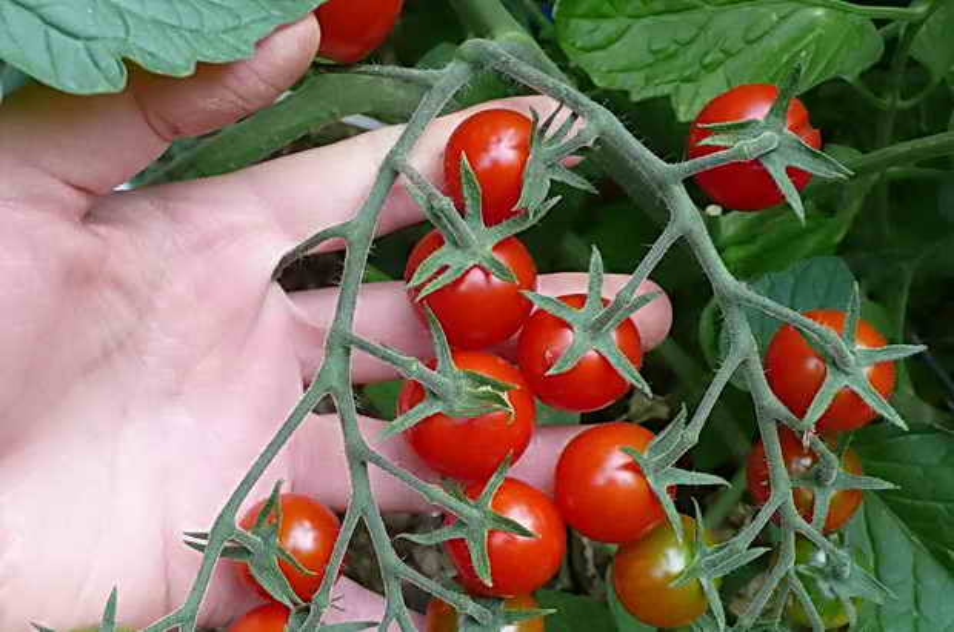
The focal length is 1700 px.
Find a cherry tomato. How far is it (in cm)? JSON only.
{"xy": [473, 432], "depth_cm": 33.8}
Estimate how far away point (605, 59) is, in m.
0.380
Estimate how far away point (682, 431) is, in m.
0.322
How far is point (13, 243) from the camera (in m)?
0.326
